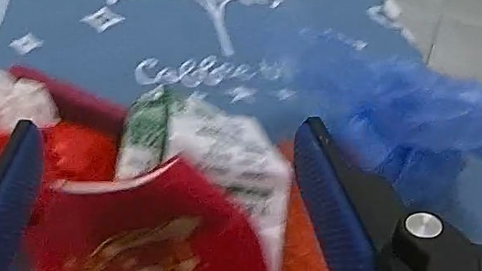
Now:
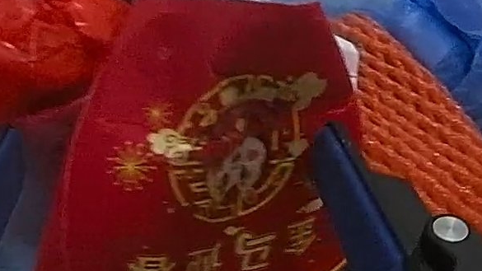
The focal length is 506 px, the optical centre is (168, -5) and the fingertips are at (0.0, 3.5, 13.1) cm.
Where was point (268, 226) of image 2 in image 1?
out of view
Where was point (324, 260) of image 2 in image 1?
out of view
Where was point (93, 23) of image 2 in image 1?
[73, 158]
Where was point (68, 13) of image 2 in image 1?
[55, 152]
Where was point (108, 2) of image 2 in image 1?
[87, 139]
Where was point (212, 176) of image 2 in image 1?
out of view
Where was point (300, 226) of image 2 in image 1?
out of view
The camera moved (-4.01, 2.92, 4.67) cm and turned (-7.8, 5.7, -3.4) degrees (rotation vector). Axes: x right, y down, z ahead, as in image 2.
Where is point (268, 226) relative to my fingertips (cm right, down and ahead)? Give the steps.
Match in image 1: out of view, so can't triangulate
Depth ≈ 11.1 cm
Right of the camera ≈ 2.4 cm
Down from the camera ≈ 5.5 cm
Offset = (right, down, depth) - fingertips = (2.4, 5.5, 11.1) - (0.0, 3.5, 13.1) = (2.4, 2.0, -2.0) cm
Is that point where the fingertips would close? maybe
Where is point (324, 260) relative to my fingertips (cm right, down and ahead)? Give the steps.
Match in image 1: out of view, so can't triangulate
Depth ≈ 12.0 cm
Right of the camera ≈ 4.3 cm
Down from the camera ≈ 7.3 cm
Offset = (right, down, depth) - fingertips = (4.3, 7.3, 12.0) - (0.0, 3.5, 13.1) = (4.3, 3.8, -1.1) cm
Is that point where the fingertips would close? no
